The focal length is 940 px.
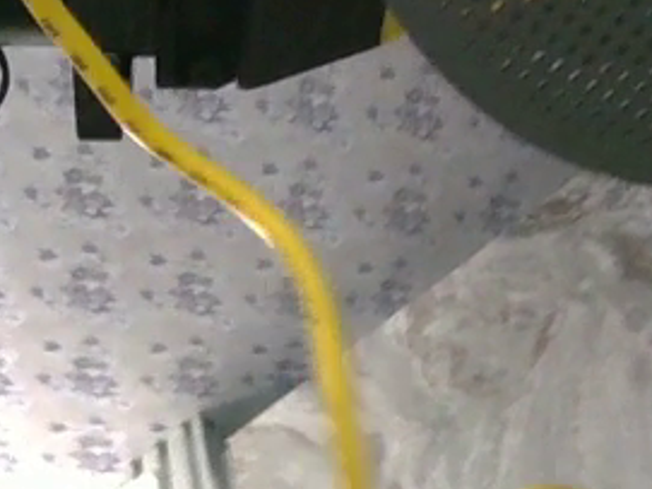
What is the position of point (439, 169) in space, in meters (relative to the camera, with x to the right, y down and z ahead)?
(0.091, -0.062, 0.768)

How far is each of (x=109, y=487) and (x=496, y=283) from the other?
39.8 cm

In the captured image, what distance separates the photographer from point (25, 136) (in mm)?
667

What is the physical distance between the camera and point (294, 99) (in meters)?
0.704

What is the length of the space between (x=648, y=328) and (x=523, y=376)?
0.087 meters

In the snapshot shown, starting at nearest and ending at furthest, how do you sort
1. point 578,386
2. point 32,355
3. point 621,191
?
1. point 578,386
2. point 621,191
3. point 32,355

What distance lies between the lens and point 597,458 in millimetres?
570

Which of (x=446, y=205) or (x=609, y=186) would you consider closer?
(x=609, y=186)

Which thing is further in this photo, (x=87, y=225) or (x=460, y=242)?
(x=460, y=242)

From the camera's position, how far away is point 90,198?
2.317 ft

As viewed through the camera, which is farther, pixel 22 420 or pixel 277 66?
pixel 22 420

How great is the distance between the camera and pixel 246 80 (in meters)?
0.221

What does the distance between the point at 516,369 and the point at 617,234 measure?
119 mm

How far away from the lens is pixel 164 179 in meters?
0.713

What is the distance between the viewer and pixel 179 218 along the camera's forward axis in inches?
28.84

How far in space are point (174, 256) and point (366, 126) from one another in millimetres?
184

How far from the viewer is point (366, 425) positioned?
2.301 feet

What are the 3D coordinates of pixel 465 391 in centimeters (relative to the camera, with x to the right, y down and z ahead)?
(9.5, 10.0, 66.4)

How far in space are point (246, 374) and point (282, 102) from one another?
0.845ft

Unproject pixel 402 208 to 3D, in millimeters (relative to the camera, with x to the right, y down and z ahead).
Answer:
(62, -31, 779)

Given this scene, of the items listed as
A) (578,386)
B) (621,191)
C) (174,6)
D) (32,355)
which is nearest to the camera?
(174,6)

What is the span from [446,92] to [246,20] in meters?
0.536

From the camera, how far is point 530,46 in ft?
0.584
